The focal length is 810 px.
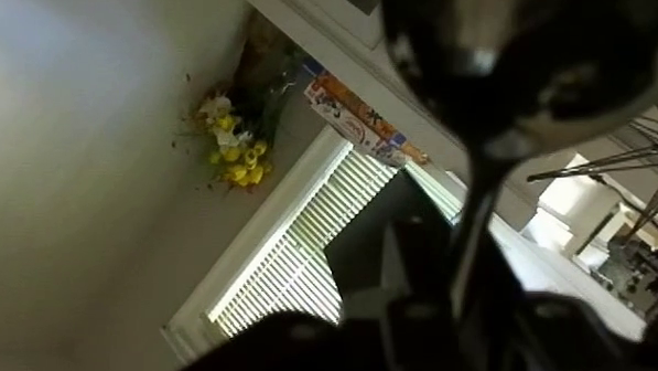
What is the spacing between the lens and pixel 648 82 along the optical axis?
0.449ft

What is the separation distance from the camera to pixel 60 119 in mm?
2162

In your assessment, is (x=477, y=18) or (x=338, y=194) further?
(x=338, y=194)

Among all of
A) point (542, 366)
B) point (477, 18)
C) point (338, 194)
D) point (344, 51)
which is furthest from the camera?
point (338, 194)

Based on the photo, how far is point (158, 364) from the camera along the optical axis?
9.071 ft

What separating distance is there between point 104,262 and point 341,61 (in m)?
1.159

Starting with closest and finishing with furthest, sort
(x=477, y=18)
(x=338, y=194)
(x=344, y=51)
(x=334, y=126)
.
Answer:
(x=477, y=18) → (x=344, y=51) → (x=334, y=126) → (x=338, y=194)

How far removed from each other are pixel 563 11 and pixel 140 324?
110.59 inches

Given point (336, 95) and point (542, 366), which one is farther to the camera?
point (336, 95)

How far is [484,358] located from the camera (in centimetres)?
14.0

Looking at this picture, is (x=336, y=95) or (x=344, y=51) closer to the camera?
(x=344, y=51)

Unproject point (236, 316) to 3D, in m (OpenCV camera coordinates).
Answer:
(-0.311, 0.436, 2.682)

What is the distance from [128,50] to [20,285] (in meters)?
0.868

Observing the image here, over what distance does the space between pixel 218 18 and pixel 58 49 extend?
49.8cm

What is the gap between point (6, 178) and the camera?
216.7cm

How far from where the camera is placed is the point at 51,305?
2.664 metres

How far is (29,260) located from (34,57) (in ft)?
2.446

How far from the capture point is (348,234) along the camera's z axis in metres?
2.510

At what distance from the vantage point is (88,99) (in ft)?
7.180

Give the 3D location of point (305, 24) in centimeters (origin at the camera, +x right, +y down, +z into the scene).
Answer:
(-6.3, -42.6, 214.6)

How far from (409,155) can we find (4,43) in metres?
1.070

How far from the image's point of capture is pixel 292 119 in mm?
2580

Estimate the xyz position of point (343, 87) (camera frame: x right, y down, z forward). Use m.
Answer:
(0.038, -0.273, 2.266)
